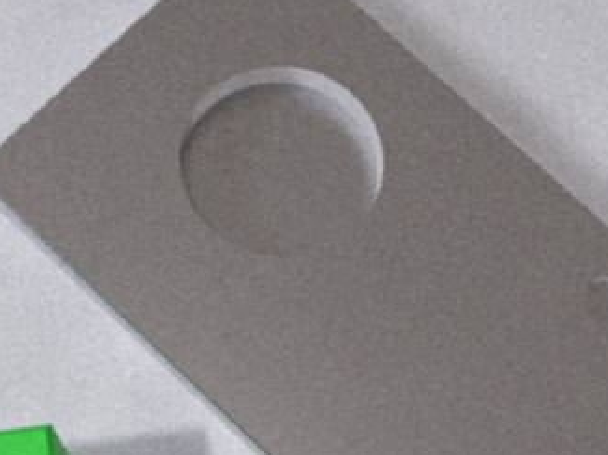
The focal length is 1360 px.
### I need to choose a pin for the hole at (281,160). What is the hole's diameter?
0.045 m

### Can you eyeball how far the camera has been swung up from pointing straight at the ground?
19°

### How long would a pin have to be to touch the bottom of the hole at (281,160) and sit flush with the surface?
0.008 m

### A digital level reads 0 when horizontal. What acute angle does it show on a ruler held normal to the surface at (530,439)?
90°

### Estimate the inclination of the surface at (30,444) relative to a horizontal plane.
0°

